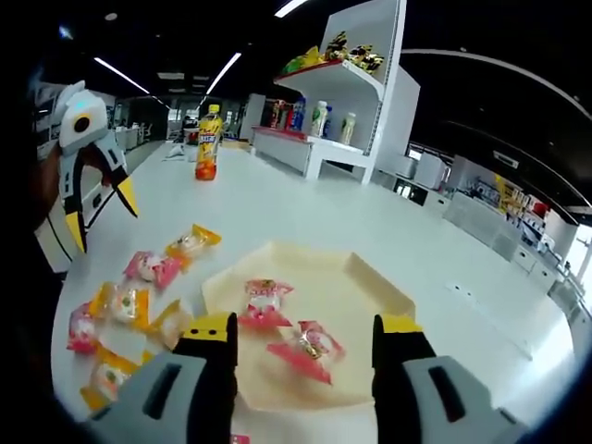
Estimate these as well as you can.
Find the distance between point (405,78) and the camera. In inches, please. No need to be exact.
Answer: 83 in
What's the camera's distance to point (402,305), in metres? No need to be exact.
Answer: 0.19 m
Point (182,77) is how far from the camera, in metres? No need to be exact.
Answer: 3.30 m
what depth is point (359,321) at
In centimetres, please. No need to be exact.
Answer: 18 cm
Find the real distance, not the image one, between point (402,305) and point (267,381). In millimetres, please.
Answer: 161 mm
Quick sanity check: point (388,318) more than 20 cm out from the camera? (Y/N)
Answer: N
